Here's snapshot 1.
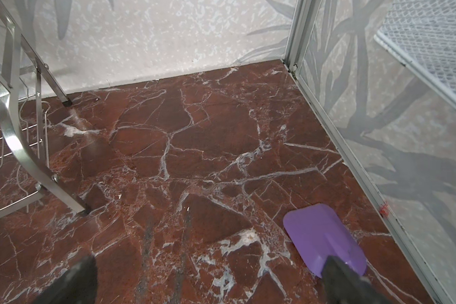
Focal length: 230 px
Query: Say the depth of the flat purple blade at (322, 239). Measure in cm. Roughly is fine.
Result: Approx. 27 cm
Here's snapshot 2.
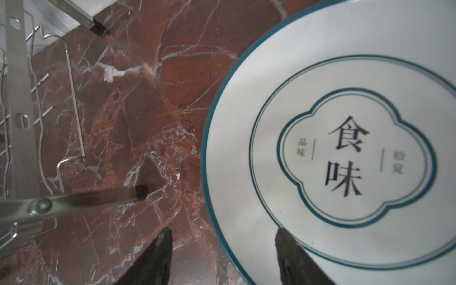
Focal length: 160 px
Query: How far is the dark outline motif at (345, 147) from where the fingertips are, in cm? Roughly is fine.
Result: Approx. 10 cm
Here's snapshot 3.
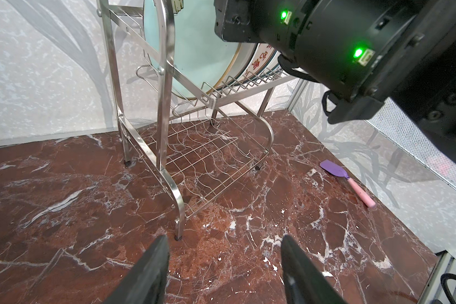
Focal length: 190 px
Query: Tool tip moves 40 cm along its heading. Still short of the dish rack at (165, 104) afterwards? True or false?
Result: False
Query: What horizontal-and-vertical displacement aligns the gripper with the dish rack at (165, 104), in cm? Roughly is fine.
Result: 8 cm left; 2 cm up
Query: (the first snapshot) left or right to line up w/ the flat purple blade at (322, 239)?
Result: Right
